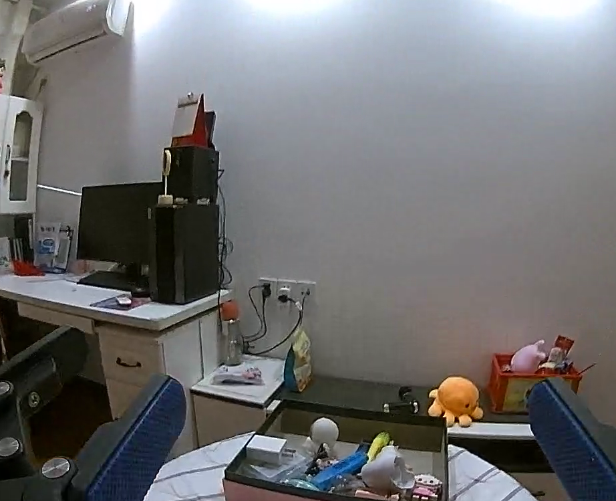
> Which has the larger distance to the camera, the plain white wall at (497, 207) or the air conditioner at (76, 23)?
The air conditioner.
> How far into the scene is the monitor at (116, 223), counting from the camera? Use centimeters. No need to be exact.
173 cm.
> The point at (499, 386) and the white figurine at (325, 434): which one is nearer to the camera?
The white figurine at (325, 434).
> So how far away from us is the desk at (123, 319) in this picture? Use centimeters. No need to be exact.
129 cm.
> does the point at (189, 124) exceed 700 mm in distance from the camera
Yes.
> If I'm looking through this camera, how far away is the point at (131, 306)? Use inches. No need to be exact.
55 in.
